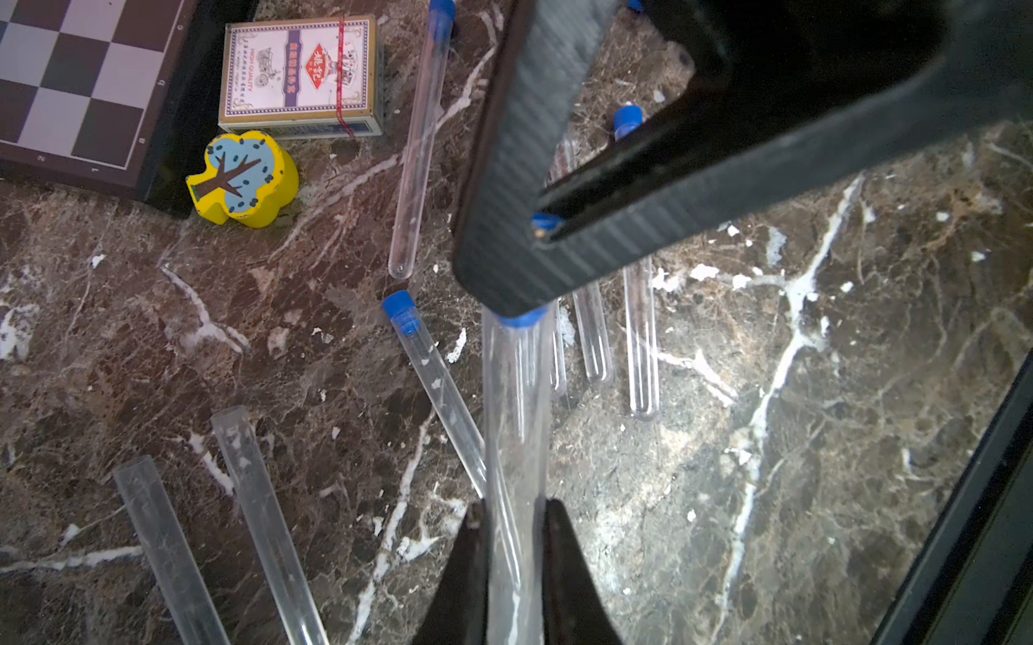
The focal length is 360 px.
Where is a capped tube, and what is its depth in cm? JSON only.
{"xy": [441, 391], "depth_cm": 19.0}
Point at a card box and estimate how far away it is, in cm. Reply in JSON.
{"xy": [299, 72], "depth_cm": 20.6}
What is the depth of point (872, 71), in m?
0.045
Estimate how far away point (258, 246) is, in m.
0.213
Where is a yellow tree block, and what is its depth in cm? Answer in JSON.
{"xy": [243, 178], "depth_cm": 20.3}
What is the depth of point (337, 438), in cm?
19.8
